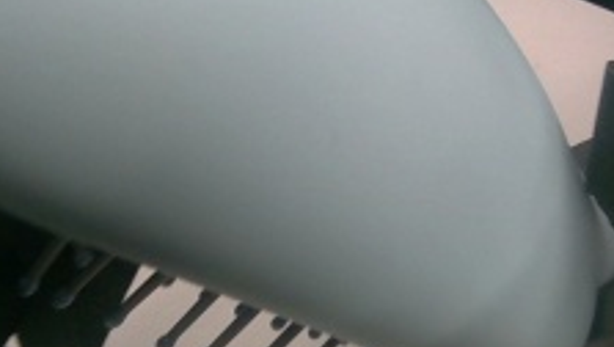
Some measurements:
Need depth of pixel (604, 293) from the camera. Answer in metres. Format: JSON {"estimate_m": 0.105}
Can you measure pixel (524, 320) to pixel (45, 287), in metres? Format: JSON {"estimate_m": 0.070}
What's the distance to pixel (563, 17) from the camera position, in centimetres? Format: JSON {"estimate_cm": 39.7}
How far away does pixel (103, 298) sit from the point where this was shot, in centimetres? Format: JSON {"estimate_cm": 8.0}
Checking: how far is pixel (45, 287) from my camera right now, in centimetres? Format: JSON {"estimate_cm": 7.6}
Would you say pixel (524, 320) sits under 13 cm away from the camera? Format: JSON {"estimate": true}
